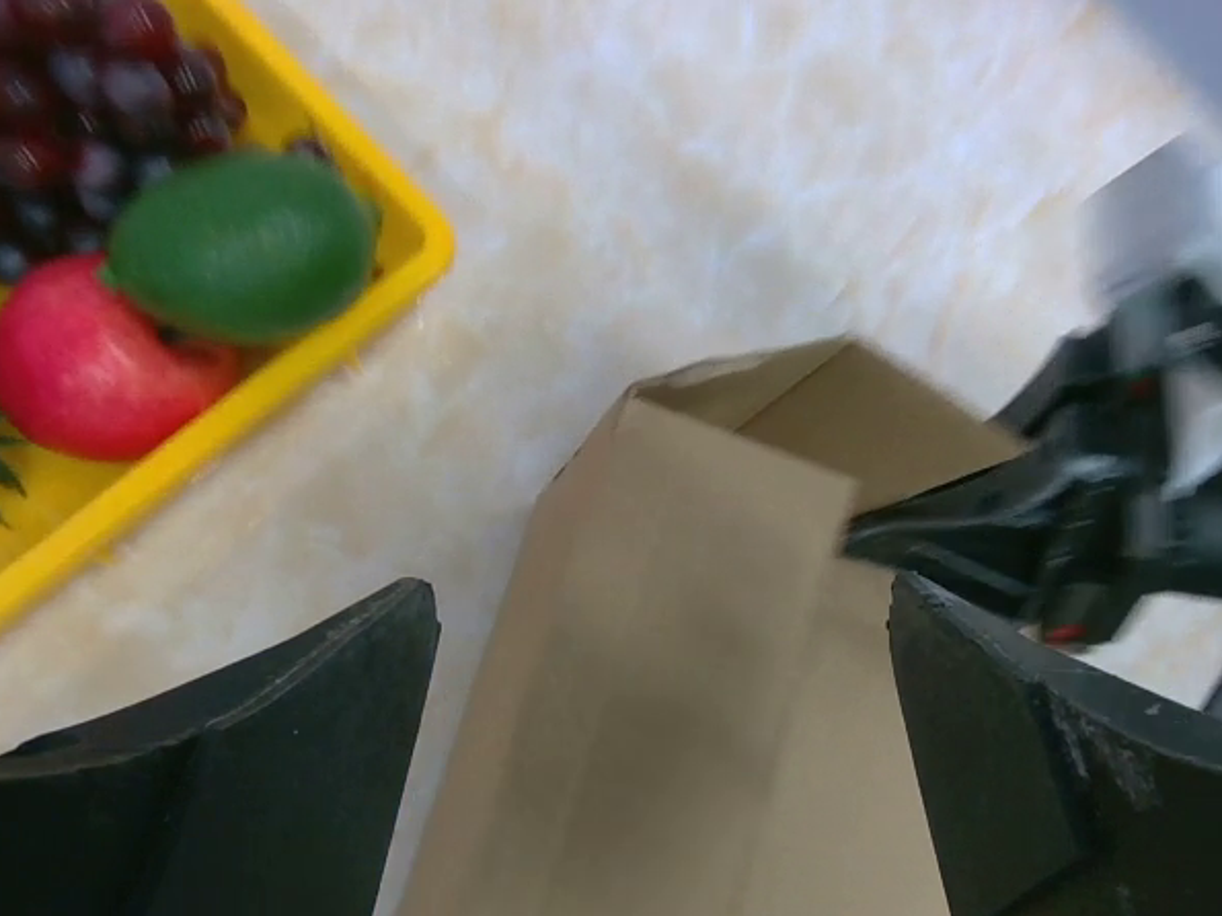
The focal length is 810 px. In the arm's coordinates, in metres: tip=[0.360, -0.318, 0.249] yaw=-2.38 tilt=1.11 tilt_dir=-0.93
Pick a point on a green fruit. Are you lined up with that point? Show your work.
Green fruit: at (247, 247)
Spot straight below the gripper: (623, 614)
Error right in the picture: about -0.111 m
Error up in the picture: about 0.121 m
Picture right, in the arm's axes = (cos(yaw), sin(yaw)) = (cos(-2.38), sin(-2.38)) = (-0.724, -0.690)
Picture up, in the arm's axes = (-sin(yaw), cos(yaw)) = (0.690, -0.724)
Move = error right * picture right + error up * picture up = -0.111 * (-0.724, -0.690) + 0.121 * (0.690, -0.724) = (0.164, -0.011) m
New position = tip + move = (0.360, -0.318) + (0.164, -0.011) = (0.524, -0.329) m
Distance to move = sqrt(0.164^2 + (-0.011)^2) = 0.164 m
Lined up (within 0.02 m)? 0.164 >= 0.02, so no
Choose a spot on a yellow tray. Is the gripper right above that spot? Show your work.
Yellow tray: at (89, 514)
Spot straight below the gripper: (623, 614)
Error right in the picture: about -0.166 m
Error up in the picture: about 0.041 m
Picture right, in the arm's axes = (cos(yaw), sin(yaw)) = (cos(-2.38), sin(-2.38)) = (-0.724, -0.690)
Picture up, in the arm's axes = (-sin(yaw), cos(yaw)) = (0.690, -0.724)
Move = error right * picture right + error up * picture up = -0.166 * (-0.724, -0.690) + 0.041 * (0.690, -0.724) = (0.148, 0.085) m
New position = tip + move = (0.360, -0.318) + (0.148, 0.085) = (0.508, -0.233) m
Distance to move = sqrt(0.148^2 + 0.085^2) = 0.171 m
Lined up (within 0.02 m)? 0.171 >= 0.02, so no
